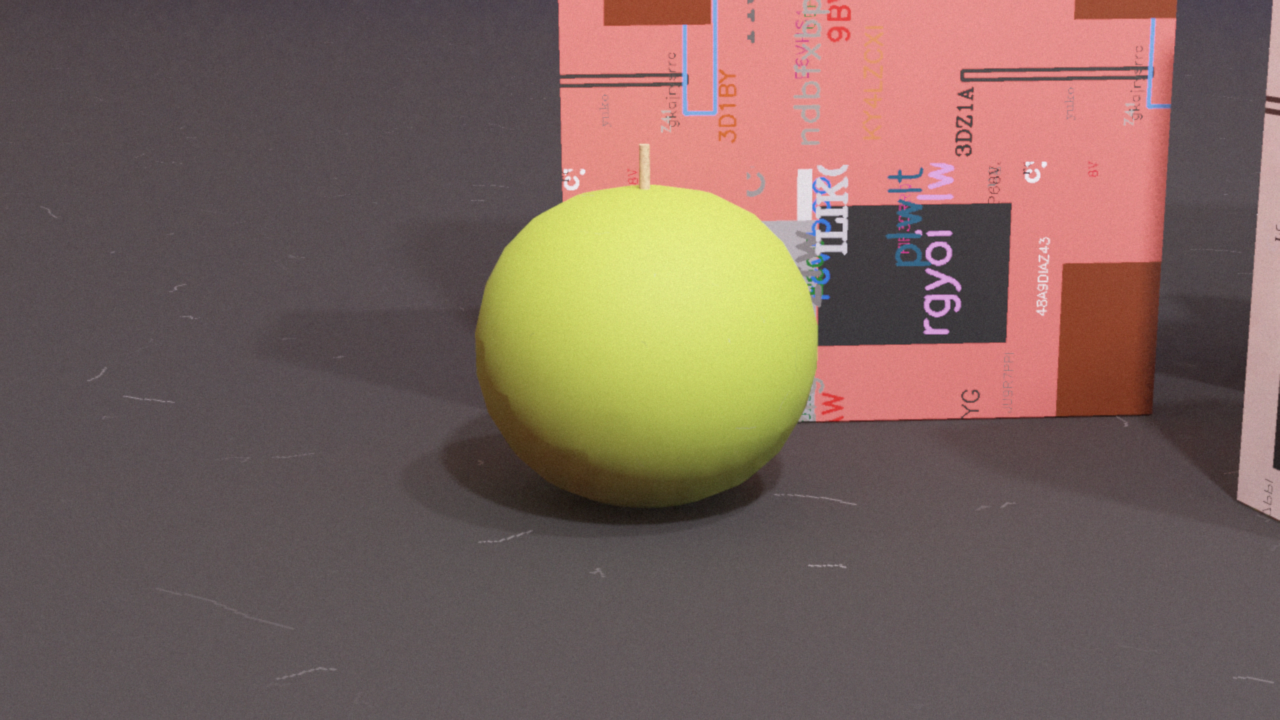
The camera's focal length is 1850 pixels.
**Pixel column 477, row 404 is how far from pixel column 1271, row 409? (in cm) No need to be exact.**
22

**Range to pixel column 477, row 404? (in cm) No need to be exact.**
52

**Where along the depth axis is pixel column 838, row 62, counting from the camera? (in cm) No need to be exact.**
48

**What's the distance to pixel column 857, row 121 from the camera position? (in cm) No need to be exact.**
48

